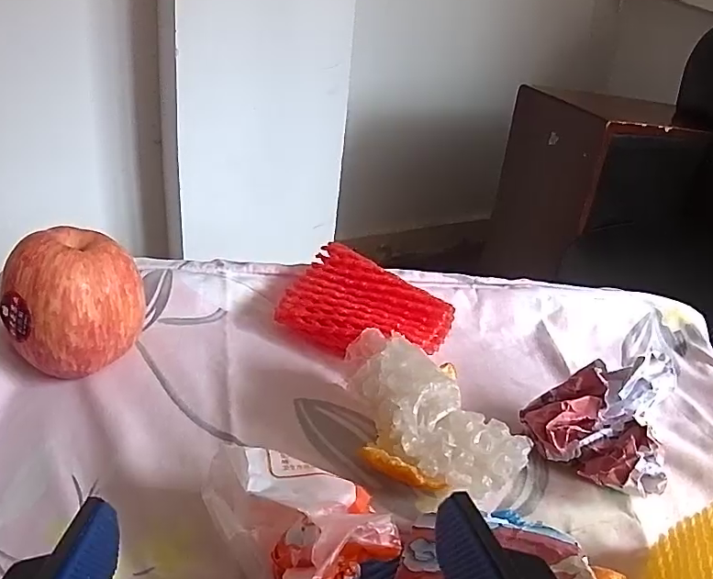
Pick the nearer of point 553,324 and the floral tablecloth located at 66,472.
Comparing point 553,324 and the floral tablecloth located at 66,472, the smaller distance from the camera belongs to the floral tablecloth located at 66,472.
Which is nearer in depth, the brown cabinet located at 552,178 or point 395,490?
From the camera's viewpoint, the closer of the brown cabinet located at 552,178 and point 395,490 is point 395,490.
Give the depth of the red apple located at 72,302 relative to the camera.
The distance between the lens and the red apple located at 72,302 is 25.2 cm.
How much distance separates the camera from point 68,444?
Point 68,444 is at a depth of 24.1 cm.
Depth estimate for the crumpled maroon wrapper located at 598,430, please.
The depth of the crumpled maroon wrapper located at 598,430 is 26.6 cm.
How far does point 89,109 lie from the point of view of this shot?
The z-distance from the camera to point 89,109 is 75.9 cm.
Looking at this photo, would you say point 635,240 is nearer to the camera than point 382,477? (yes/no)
no
